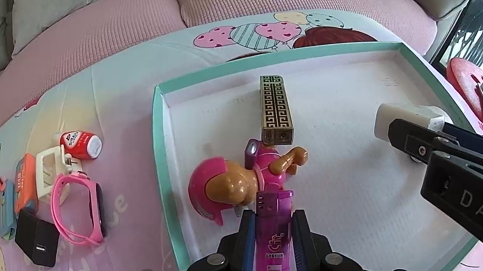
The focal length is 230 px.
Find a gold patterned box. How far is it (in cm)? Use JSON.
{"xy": [275, 108], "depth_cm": 15.8}
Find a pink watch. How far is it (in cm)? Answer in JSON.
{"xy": [79, 211], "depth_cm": 14.2}
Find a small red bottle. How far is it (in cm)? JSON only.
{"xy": [81, 143], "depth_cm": 15.5}
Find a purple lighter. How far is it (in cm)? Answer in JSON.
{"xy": [272, 255], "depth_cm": 11.0}
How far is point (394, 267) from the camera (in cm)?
13.9
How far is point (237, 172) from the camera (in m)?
0.122
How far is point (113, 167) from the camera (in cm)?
16.5
